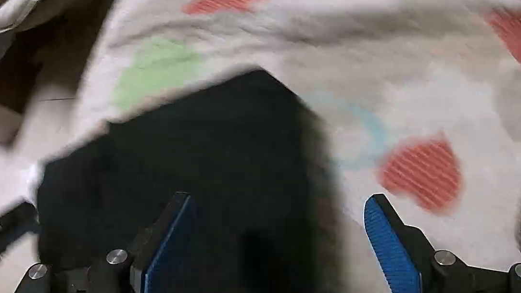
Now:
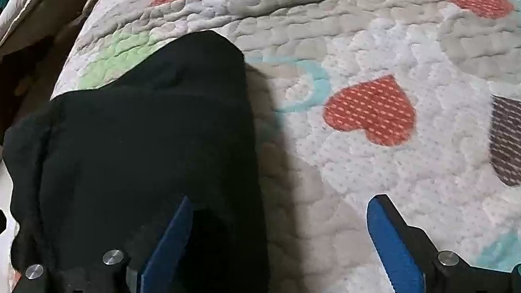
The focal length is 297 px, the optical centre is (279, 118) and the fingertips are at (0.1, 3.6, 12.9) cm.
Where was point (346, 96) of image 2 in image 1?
[398, 153]
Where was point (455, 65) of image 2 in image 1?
[504, 129]
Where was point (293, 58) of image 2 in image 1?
[348, 102]
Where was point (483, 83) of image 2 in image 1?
out of view
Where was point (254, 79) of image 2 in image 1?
[307, 121]
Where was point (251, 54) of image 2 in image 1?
[305, 91]
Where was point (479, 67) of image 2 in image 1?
out of view
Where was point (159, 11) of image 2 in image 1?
[200, 21]
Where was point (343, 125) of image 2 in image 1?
[393, 185]
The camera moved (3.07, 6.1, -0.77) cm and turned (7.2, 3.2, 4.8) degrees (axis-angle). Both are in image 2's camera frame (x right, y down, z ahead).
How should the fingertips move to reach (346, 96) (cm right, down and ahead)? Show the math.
In image 1: (398, 153)
Lens distortion: small
Without the rotation = (398, 153) rotated by (-7.2, -3.2, -4.8) degrees = (385, 181)
Shift in y = 181 - 96 = 85 px
Pixels from centre = 181 - 118 = 63 px
Depth = (focal length * move down - pixels from centre * move ahead) / shift = (297 * 6.1 - 63 * (-0.77)) / 85 = (1811.7 - (-48.51)) / 85 = 1860.21 / 85 = 21.9 cm
Right of the camera = (x - centre x) * depth / focal length = (346 - 279) * 21.9 / 297 = 4.9 cm
Down from the camera = (y - centre y) * depth / focal length = (96 - 118) * 21.9 / 297 = -1.6 cm
From the fingertips = (right, down, depth) - fingertips = (4.9, -1.6, 21.9) - (0.1, 3.6, 12.9) = (4.8, -5.2, 9.0) cm
Between the fingers? no
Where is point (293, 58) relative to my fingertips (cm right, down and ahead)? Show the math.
In image 1: (348, 102)
Lens distortion: small
Without the rotation = (348, 102) rotated by (-7.2, -3.2, -4.8) degrees = (331, 134)
Shift in y = 134 - 58 = 76 px
Pixels from centre = 134 - 118 = 16 px
Depth = (focal length * move down - pixels from centre * move ahead) / shift = (297 * 6.1 - 16 * (-0.77)) / 76 = (1811.7 - (-12.32)) / 76 = 1824.02 / 76 = 24.0 cm
Right of the camera = (x - centre x) * depth / focal length = (293 - 279) * 24.0 / 297 = 1.1 cm
Down from the camera = (y - centre y) * depth / focal length = (58 - 118) * 24.0 / 297 = -4.8 cm
From the fingertips = (right, down, depth) - fingertips = (1.1, -4.8, 24.0) - (0.1, 3.6, 12.9) = (1.0, -8.4, 11.1) cm
Between the fingers? no
